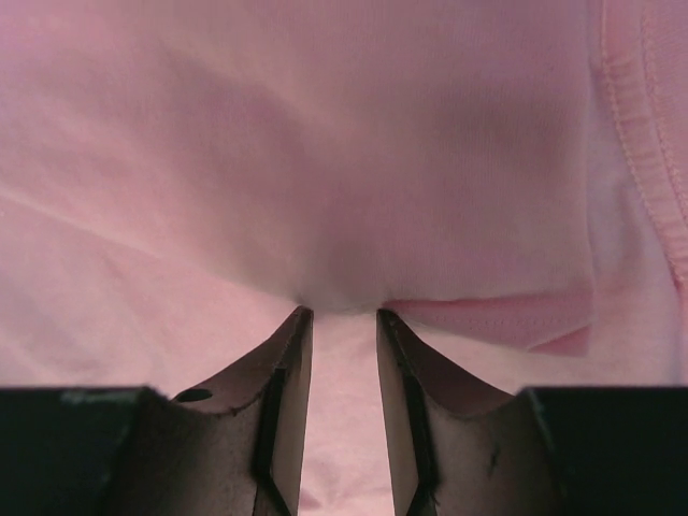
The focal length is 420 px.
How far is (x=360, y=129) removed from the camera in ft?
0.366

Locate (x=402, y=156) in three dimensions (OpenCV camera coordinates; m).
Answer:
(0.015, -0.029, 0.114)

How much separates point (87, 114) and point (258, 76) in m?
0.057

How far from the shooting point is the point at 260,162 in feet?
0.402

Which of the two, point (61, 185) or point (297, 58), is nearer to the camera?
point (297, 58)

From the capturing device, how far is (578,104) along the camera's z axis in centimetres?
10.0

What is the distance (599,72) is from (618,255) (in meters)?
0.052

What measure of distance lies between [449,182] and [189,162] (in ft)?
0.253

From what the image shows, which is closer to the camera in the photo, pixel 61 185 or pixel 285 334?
pixel 285 334

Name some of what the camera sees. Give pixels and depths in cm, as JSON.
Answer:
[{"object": "pink cloth", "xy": [323, 140], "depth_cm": 11.5}]

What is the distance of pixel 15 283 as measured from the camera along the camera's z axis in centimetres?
17.7

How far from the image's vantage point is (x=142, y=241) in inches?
5.91

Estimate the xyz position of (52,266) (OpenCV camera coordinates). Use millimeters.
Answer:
(-118, 1, 167)

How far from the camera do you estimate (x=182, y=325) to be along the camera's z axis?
0.568ft

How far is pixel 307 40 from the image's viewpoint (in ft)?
0.334

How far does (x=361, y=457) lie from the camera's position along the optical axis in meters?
0.208

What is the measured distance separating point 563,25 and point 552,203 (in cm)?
4.3

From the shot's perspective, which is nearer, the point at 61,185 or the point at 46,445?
the point at 46,445
